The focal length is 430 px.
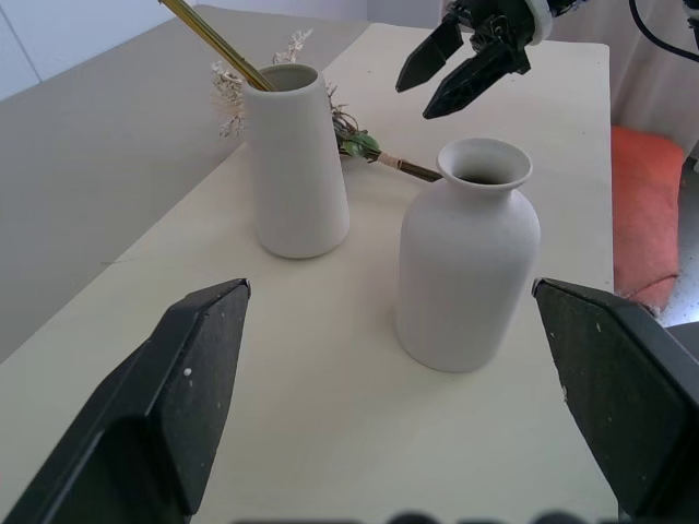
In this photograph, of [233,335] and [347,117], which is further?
[347,117]

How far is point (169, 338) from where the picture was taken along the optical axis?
0.228 feet

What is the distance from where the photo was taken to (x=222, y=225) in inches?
15.44

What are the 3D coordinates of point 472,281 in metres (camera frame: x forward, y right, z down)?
(0.225, 0.064, 0.008)

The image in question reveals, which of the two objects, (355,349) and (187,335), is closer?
(187,335)

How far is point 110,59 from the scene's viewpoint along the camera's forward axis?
2.278 feet

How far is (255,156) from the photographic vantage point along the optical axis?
30.3 cm

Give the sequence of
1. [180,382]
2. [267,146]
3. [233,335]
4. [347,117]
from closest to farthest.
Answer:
[180,382], [233,335], [267,146], [347,117]

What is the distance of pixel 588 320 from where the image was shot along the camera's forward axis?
8.1 centimetres

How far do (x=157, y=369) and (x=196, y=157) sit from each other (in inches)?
17.85

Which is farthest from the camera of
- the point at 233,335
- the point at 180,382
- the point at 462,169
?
the point at 462,169

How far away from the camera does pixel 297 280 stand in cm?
34.3

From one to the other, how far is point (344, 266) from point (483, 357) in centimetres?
13.1

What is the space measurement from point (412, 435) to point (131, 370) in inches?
8.66

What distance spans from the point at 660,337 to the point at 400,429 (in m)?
0.209

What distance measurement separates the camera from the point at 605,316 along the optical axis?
75 mm

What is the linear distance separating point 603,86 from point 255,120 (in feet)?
1.668

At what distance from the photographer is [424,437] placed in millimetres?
253

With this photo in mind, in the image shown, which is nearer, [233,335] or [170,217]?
[233,335]

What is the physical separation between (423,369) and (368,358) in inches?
1.45

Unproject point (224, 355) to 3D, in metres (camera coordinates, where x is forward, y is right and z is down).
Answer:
(0.084, -0.025, 0.018)

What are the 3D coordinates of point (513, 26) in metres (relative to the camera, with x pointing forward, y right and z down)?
(0.302, 0.117, -0.170)

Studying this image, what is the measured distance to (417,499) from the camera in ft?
0.754
